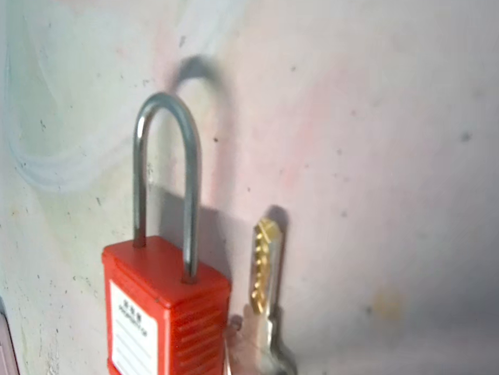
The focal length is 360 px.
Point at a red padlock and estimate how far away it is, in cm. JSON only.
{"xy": [164, 302], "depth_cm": 8.8}
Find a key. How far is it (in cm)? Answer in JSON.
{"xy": [261, 367], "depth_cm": 9.3}
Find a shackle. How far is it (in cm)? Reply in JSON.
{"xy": [160, 100], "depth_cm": 9.3}
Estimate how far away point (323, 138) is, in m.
0.071
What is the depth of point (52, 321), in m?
0.258
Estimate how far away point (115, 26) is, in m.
0.124
